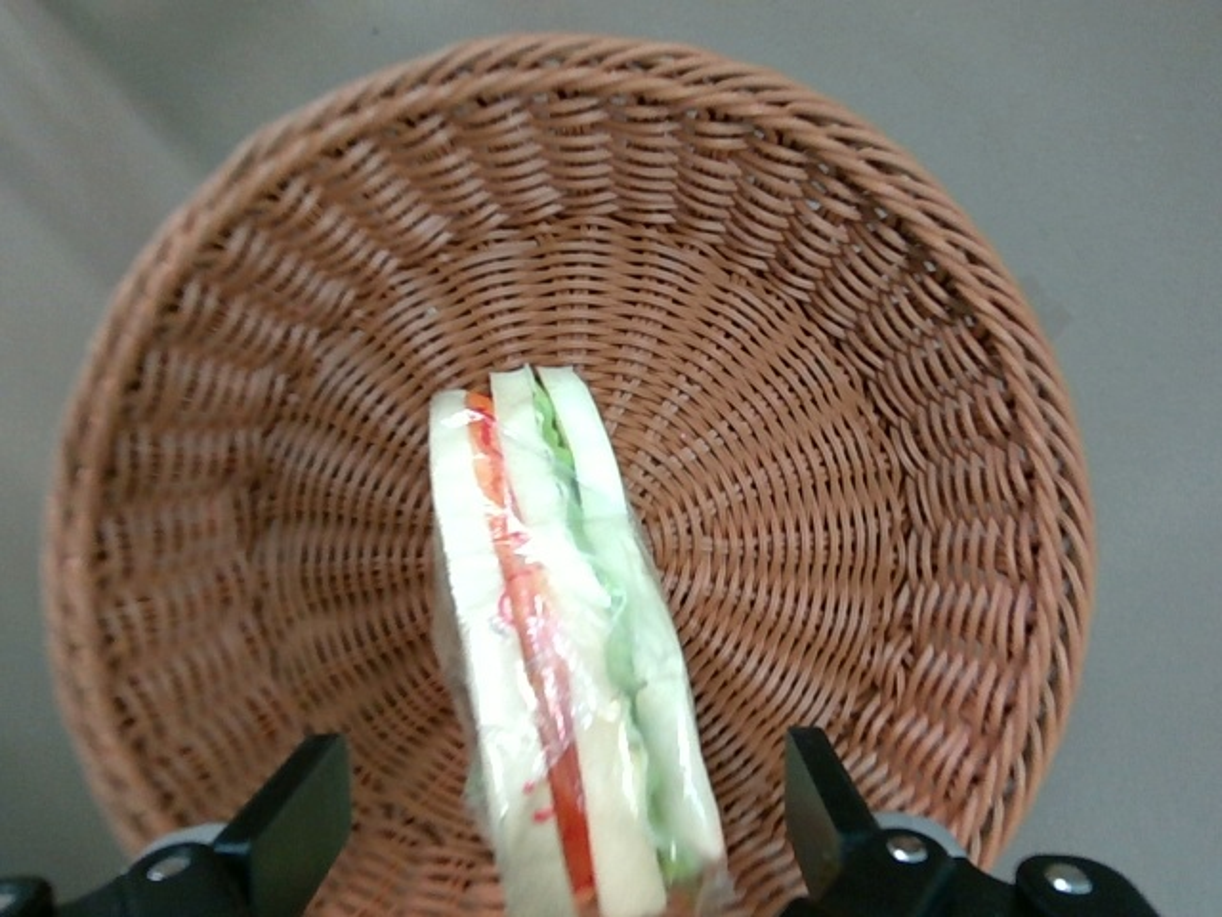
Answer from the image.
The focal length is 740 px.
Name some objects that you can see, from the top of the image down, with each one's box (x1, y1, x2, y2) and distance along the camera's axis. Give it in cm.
brown wicker basket: [44, 36, 1092, 915]; 25.0 cm
wrapped sandwich: [430, 369, 726, 917]; 16.7 cm

